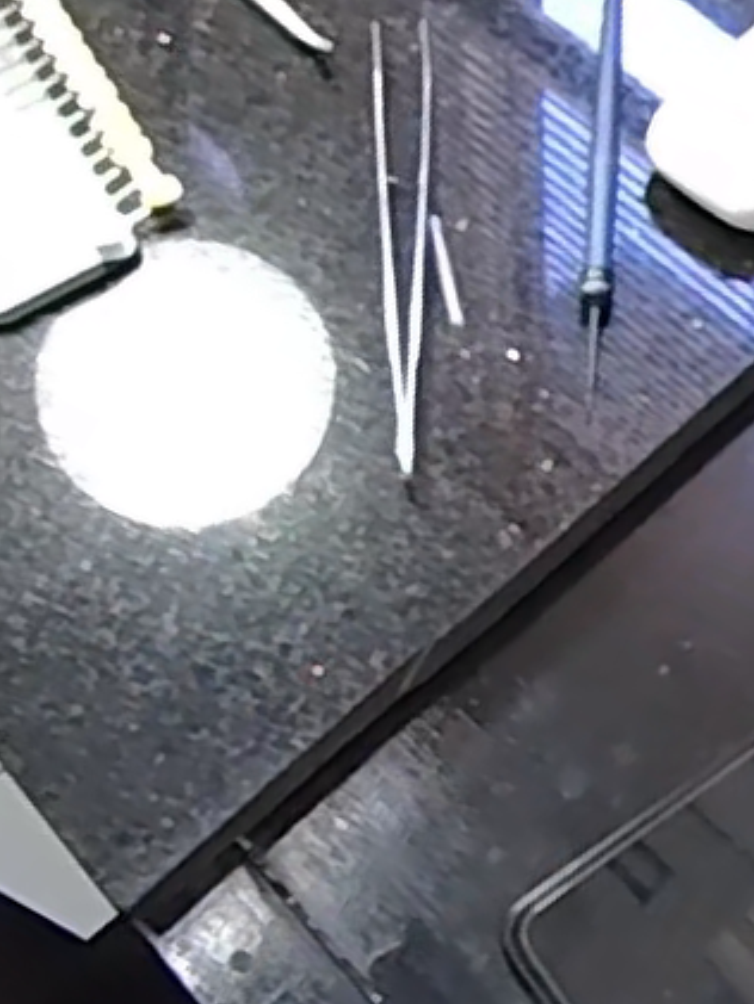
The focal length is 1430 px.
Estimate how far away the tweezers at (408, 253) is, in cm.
40.0
